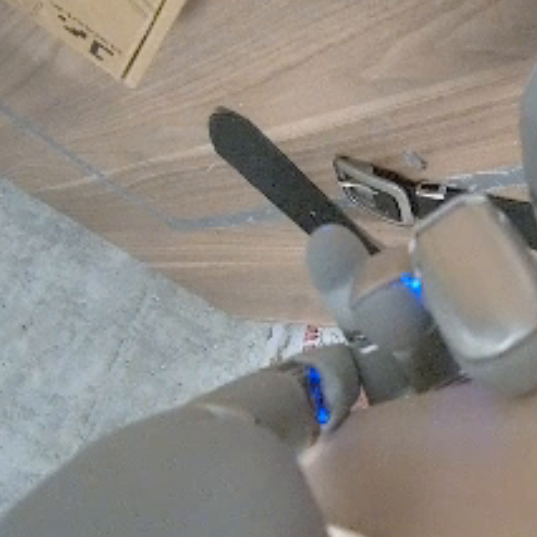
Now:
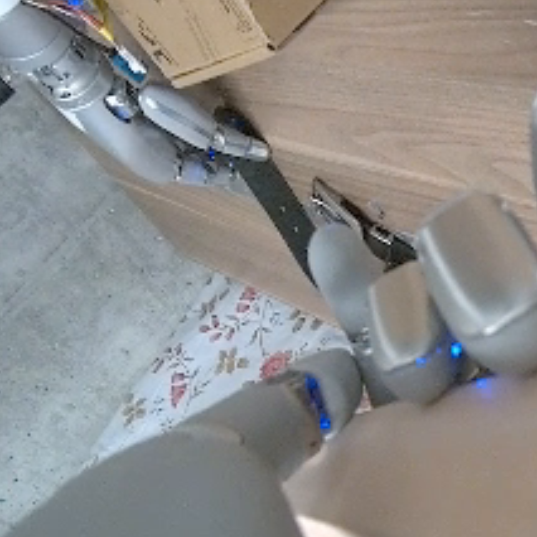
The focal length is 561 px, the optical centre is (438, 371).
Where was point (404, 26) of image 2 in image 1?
out of view
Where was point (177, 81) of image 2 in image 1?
[130, 79]
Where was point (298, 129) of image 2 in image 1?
[298, 101]
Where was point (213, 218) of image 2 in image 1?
[247, 263]
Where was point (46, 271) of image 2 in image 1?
[113, 378]
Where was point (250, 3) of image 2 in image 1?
out of view
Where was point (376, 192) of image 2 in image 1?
[410, 138]
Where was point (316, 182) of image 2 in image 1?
[339, 162]
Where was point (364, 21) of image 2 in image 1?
out of view
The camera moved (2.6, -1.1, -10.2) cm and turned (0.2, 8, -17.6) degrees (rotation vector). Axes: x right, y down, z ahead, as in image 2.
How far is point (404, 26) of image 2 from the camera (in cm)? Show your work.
Same point in image 1: out of view, so can't triangulate
Estimated depth ~ 32.2 cm
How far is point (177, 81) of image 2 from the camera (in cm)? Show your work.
Same point in image 1: (130, 79)
Lens distortion: small, but non-square pixels can throw off triangulation
Estimated depth ~ 37.2 cm
